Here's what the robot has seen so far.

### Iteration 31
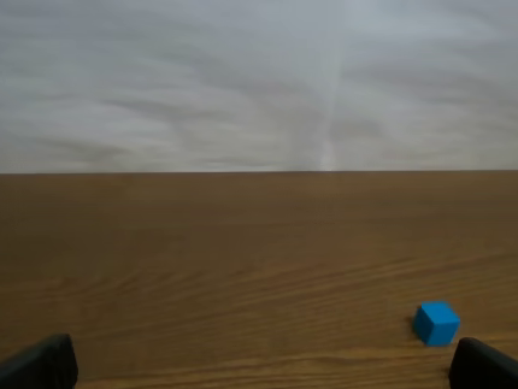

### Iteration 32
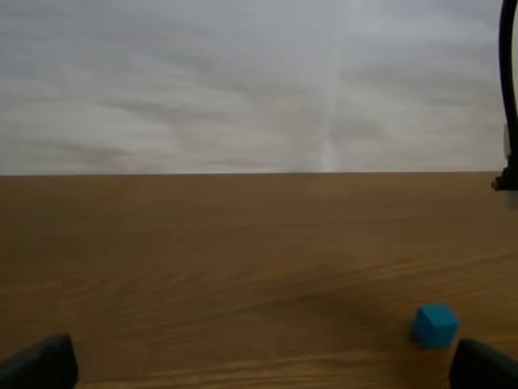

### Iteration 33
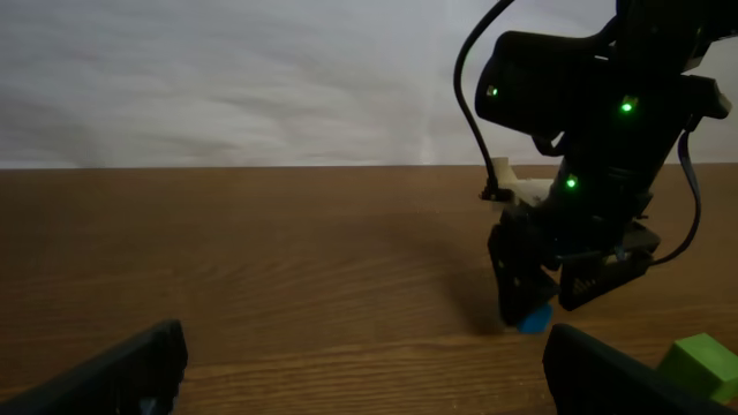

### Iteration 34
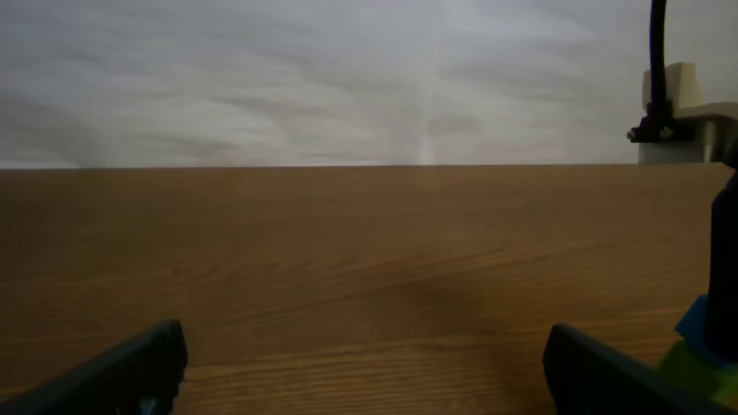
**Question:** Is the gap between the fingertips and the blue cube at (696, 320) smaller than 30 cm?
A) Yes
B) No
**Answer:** A

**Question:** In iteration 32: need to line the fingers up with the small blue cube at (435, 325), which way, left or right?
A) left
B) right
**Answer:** B

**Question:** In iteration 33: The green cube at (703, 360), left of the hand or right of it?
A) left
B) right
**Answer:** B

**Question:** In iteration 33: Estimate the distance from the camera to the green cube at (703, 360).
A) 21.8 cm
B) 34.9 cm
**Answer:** A

